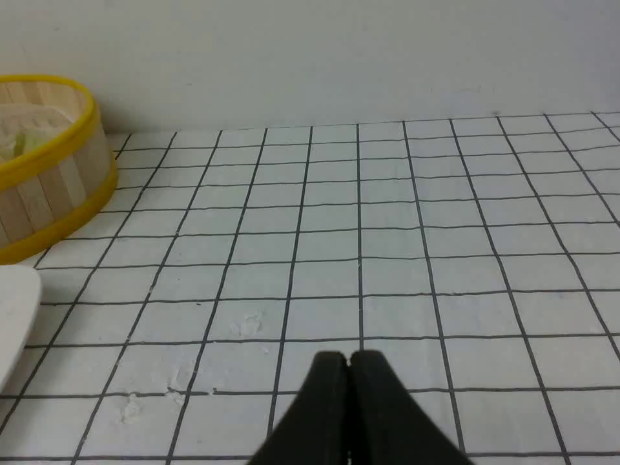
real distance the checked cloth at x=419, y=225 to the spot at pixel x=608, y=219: 13.6 centimeters
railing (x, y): railing not found
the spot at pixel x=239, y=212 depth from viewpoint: 47.7 centimeters
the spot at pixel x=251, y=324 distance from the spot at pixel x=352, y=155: 23.7 centimeters
